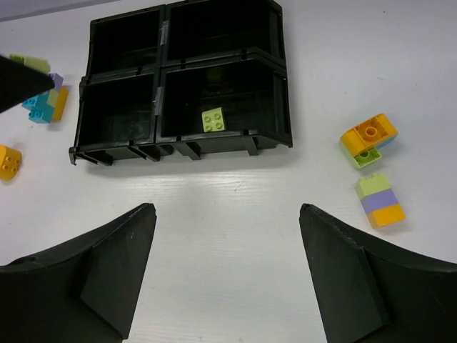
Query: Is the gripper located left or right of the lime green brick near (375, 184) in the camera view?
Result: Left
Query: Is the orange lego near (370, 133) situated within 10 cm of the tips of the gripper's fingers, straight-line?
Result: No
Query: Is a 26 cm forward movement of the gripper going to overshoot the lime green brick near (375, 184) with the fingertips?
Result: Yes
